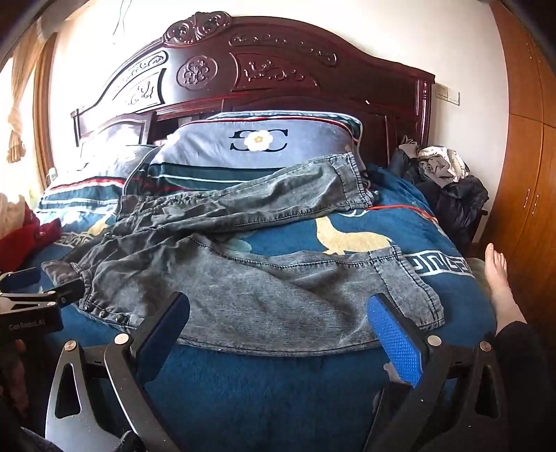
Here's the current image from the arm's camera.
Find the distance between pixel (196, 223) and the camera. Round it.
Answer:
37 centimetres
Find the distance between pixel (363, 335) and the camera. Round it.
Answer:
20 centimetres
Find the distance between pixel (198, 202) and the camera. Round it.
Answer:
49 centimetres
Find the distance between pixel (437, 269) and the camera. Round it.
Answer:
29 centimetres
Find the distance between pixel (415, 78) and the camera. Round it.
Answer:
62 centimetres
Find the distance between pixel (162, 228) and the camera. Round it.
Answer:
35 centimetres
